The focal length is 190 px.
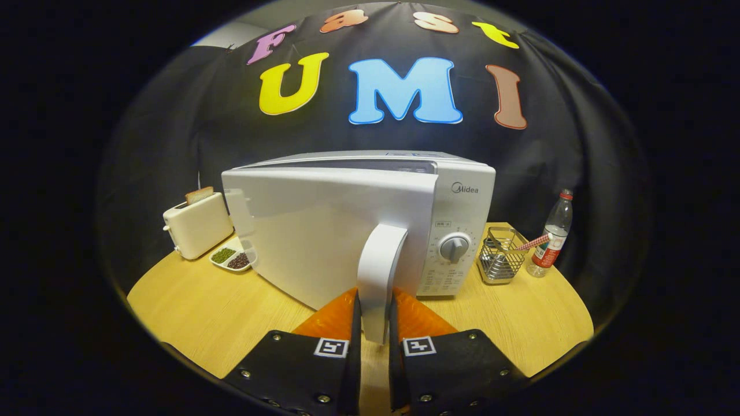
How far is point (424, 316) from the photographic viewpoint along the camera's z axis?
0.308 feet

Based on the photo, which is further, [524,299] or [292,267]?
[524,299]

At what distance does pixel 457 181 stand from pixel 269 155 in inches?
26.03

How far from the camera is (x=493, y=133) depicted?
45.2cm

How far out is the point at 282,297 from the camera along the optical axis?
0.909 ft

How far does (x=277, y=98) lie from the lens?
0.50m

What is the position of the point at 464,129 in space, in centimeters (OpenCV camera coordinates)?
(26.8, -29.6, 46.9)

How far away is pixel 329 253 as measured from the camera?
0.508 ft

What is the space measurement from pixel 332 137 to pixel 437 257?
52.3 centimetres

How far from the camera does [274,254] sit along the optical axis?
0.21 m

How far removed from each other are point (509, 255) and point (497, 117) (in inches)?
18.91

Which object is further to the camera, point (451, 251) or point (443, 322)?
point (451, 251)

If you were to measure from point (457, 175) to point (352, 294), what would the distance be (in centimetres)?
15.9

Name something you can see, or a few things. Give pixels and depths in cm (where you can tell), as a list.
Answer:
- microwave [457, 231]: 20.7 cm
- handle [378, 271]: 10.5 cm
- wire basket [498, 254]
- toaster [196, 224]
- round wooden worktop [202, 323]

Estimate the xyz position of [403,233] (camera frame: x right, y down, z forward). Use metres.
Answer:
(0.017, 0.013, 0.115)

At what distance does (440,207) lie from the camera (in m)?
0.20

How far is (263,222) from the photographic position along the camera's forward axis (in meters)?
0.19

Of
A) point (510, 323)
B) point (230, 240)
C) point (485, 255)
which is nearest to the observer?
point (510, 323)
